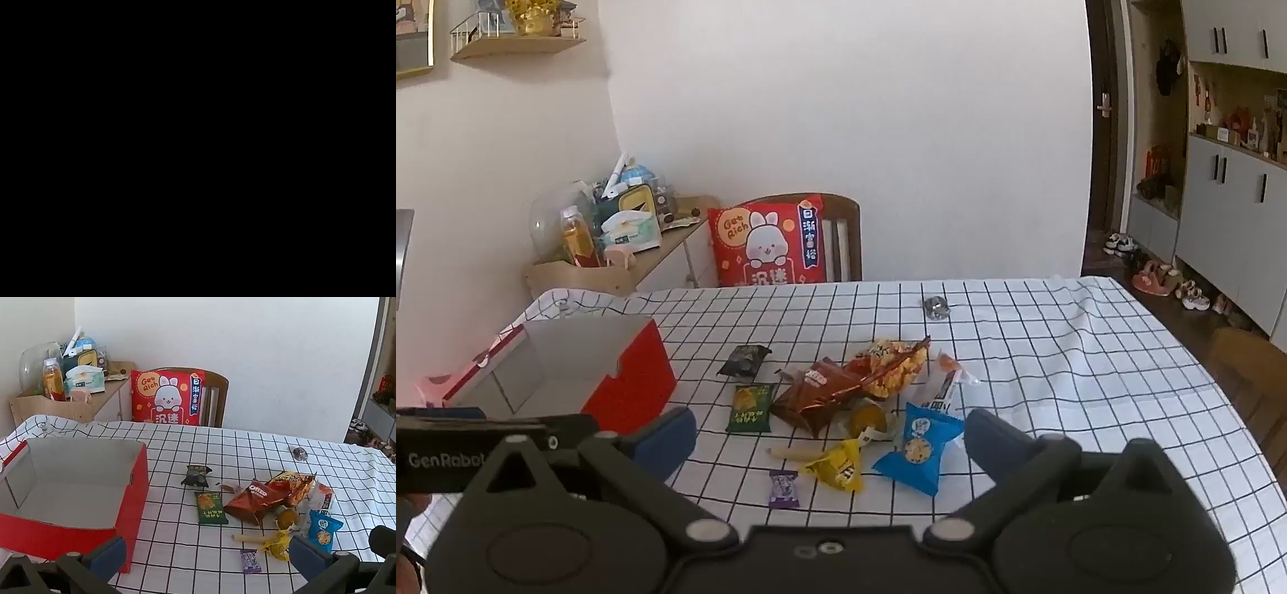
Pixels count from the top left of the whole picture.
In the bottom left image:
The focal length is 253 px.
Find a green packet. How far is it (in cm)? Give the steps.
Position in the image: (211, 507)
Opposite edges: (198, 510), (223, 507)
Apparent size = √((223 − 198)² + (510 − 507)²) = 25 px
Physical size ≈ 4.7 cm
Distance = focal length × physical size ÷ apparent size = 253 × 4.7 ÷ 25 = 47.6 cm
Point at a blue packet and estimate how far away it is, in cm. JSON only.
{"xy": [324, 530], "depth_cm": 39.6}
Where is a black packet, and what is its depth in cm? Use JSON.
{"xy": [195, 475], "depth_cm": 51.0}
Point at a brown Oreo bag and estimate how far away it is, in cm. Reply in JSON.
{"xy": [254, 502], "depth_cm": 43.7}
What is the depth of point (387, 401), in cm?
236.8
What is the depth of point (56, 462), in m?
0.465
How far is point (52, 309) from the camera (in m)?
0.761
